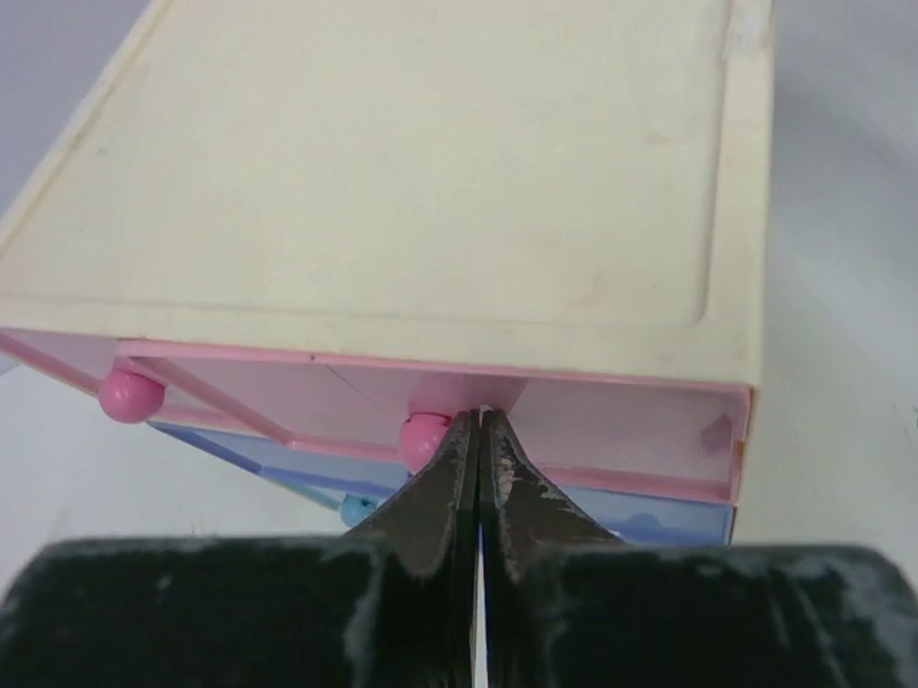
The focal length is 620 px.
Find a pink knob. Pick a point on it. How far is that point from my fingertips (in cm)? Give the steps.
Where the fingertips would meet: at (482, 423), depth ~ 14.9 cm
Pink knob: at (423, 430), depth ~ 14.8 cm
Forward = object depth - fingertip depth = 14.8 - 14.9 = -0.1 cm
Right of the fingertips ~ -1.4 cm
Down from the fingertips ~ 0.2 cm
Distance = sqrt(forward**2 + right**2 + down**2) = sqrt((-0.1)**2 + (-1.4)**2 + 0.2**2) = 1.4 cm
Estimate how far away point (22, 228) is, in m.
0.18
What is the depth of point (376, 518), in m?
0.09
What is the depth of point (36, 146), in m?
0.42
